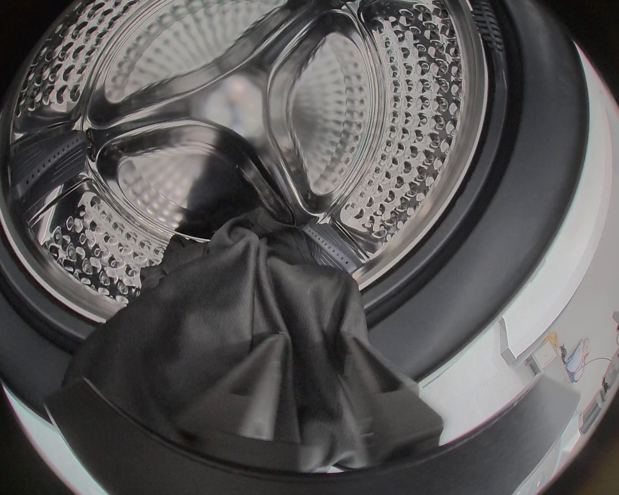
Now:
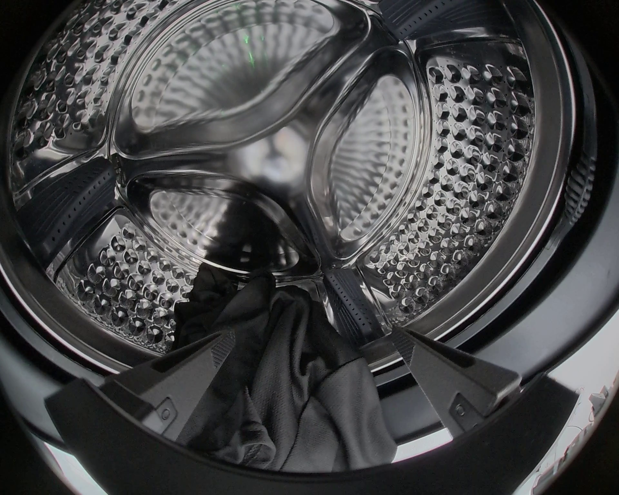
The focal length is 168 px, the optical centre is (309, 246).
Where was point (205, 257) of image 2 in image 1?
[177, 230]
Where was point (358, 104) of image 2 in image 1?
[308, 57]
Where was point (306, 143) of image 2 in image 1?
[263, 91]
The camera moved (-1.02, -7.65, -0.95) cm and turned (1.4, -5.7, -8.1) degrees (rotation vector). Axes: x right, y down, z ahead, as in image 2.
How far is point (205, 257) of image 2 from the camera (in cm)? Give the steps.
Match in image 1: (177, 230)
Lens distortion: too large to triangulate
Depth by eye ≈ 30.2 cm
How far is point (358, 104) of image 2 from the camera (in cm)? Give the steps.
Match in image 1: (308, 57)
Lens distortion: too large to triangulate
Depth by eye ≈ 16.7 cm
